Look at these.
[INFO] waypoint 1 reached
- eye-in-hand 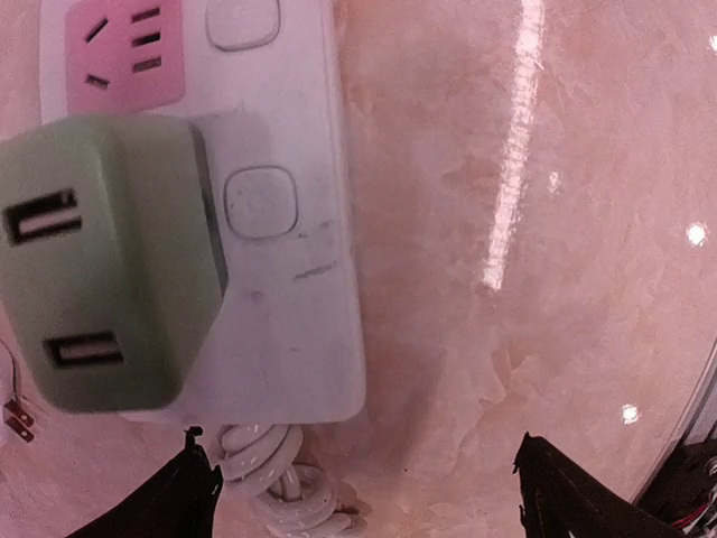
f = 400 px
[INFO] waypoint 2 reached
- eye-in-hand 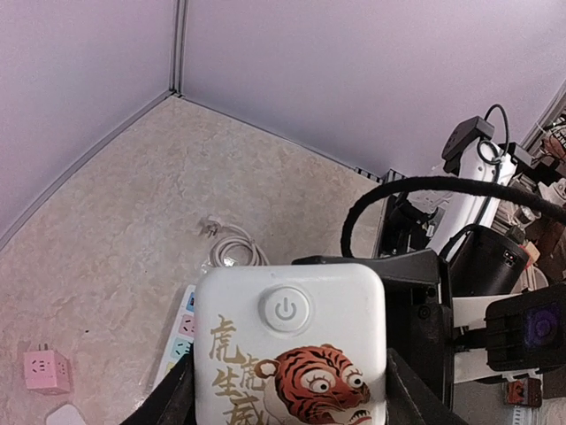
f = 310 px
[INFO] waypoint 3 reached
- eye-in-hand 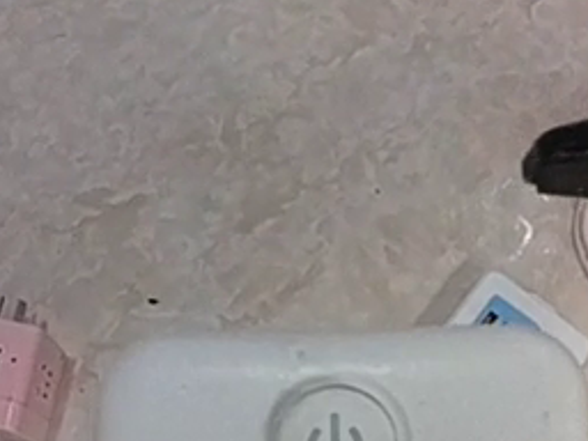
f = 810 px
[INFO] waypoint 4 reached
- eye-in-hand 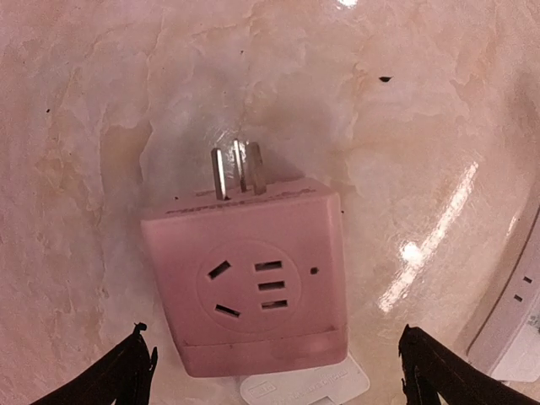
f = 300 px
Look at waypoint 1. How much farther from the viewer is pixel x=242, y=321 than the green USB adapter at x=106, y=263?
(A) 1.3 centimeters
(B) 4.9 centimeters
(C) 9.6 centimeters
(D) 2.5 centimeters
(B)
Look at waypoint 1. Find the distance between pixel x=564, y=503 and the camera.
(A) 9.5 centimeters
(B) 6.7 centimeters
(B)
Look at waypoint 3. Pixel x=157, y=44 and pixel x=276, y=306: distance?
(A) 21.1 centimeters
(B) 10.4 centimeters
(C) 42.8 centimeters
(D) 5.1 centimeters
(A)
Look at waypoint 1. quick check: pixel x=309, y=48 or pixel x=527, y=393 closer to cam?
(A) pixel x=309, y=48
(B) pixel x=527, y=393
(A)
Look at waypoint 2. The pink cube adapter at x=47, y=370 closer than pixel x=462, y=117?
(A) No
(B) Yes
(B)
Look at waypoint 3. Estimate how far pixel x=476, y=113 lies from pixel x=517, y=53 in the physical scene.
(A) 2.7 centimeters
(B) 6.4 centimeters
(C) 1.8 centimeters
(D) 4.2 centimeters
(B)
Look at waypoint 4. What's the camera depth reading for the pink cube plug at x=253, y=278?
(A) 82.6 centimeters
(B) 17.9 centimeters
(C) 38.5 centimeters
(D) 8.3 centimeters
(D)
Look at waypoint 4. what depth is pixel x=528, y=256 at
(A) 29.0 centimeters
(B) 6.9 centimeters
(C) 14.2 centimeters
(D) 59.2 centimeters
(C)
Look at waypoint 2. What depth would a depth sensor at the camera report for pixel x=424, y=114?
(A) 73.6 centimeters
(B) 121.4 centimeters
(A)
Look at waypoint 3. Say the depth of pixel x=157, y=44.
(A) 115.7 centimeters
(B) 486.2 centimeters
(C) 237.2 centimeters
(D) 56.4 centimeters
(D)
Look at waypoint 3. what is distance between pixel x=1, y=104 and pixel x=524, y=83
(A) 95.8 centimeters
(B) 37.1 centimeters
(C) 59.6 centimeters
(B)
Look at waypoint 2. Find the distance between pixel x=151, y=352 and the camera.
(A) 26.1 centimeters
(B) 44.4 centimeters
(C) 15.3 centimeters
(B)
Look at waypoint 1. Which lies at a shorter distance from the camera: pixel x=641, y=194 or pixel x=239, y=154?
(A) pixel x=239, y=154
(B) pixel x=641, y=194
(A)
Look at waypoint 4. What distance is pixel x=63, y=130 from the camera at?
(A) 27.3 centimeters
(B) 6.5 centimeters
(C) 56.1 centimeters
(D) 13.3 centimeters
(D)
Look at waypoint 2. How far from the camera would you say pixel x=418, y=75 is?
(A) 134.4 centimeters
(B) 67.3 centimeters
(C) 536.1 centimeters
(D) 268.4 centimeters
(B)
